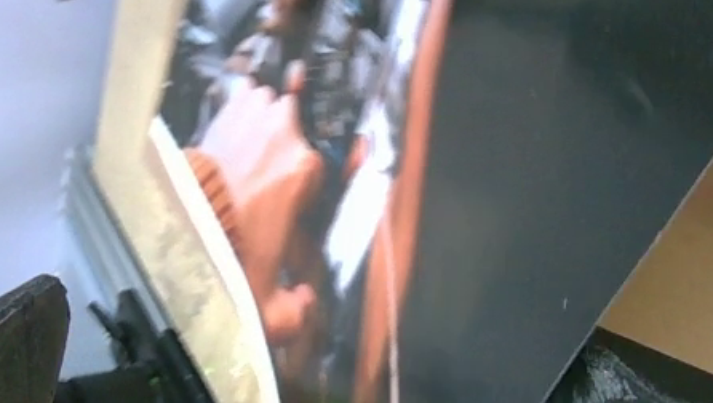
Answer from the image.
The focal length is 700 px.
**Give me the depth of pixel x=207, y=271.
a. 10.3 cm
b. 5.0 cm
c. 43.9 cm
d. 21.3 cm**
c

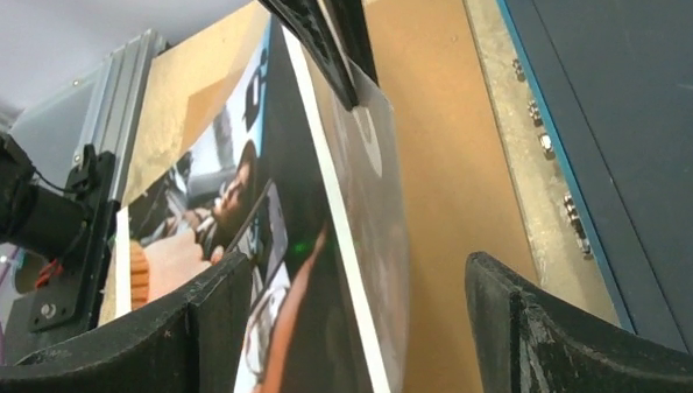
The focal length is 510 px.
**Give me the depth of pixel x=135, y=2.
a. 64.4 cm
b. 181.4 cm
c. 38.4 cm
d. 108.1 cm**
a

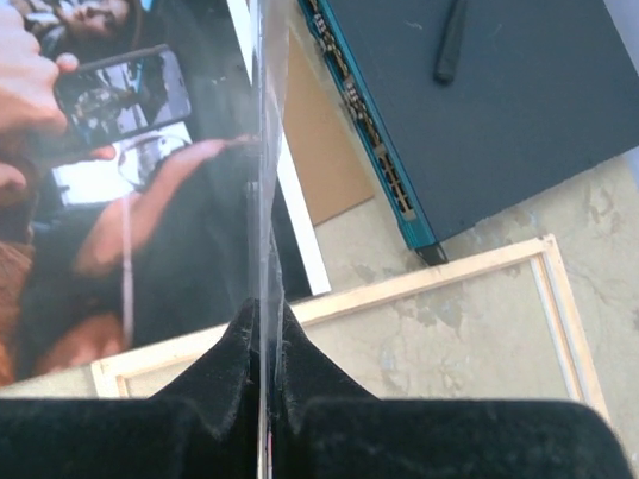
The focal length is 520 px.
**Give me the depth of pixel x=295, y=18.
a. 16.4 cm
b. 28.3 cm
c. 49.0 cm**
c

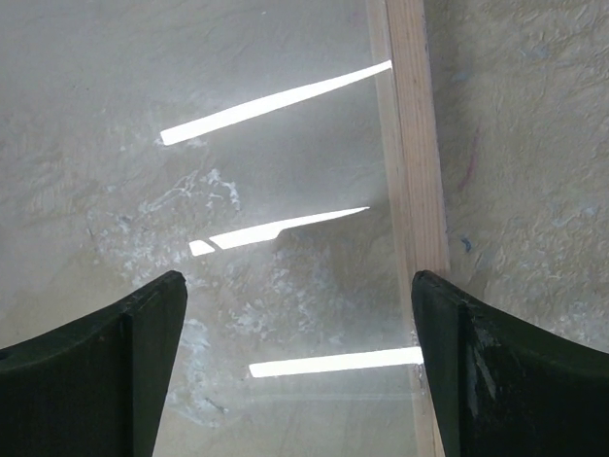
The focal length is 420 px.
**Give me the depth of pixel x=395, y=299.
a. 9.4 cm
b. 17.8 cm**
b

